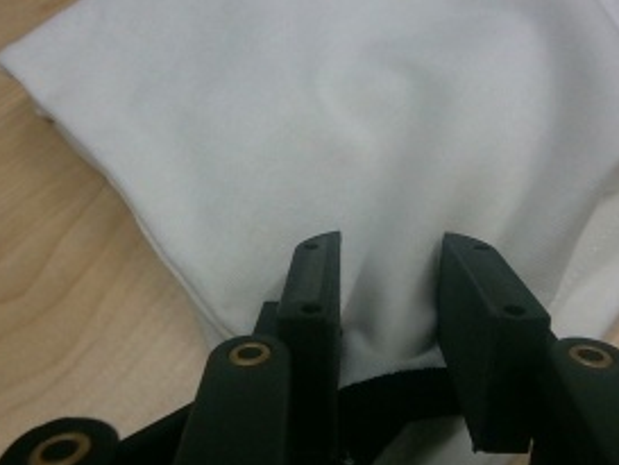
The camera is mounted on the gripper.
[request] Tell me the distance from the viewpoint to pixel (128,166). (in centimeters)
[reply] 13.6
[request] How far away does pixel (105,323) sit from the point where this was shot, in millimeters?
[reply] 128
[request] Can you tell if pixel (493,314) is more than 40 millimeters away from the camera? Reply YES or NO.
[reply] YES
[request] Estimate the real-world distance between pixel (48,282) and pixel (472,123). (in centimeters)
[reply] 11.9
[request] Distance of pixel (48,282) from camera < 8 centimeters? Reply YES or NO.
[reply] NO
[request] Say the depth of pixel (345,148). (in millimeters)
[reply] 123
